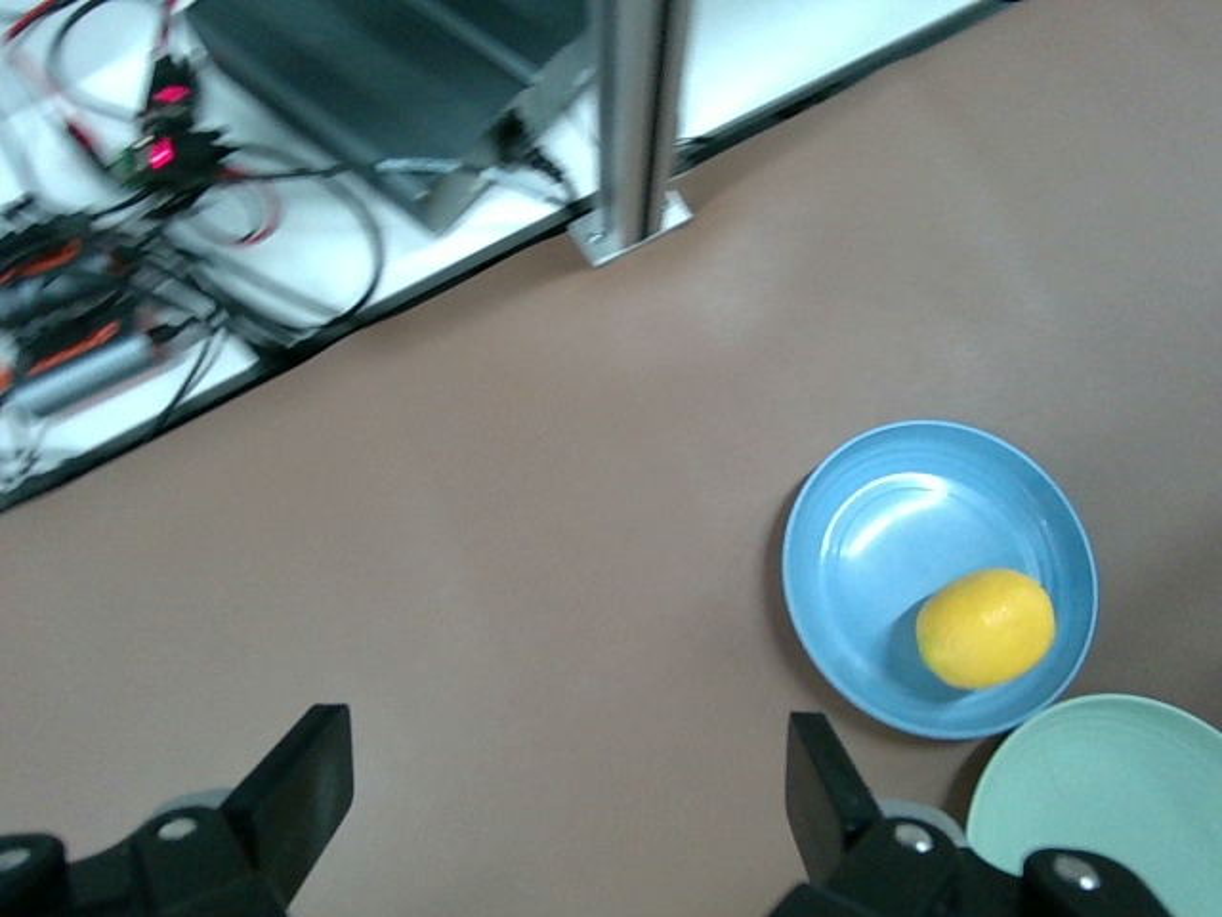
the lemon distance to camera: 16.2 in.
the lemon grasp width: 3.1 in.
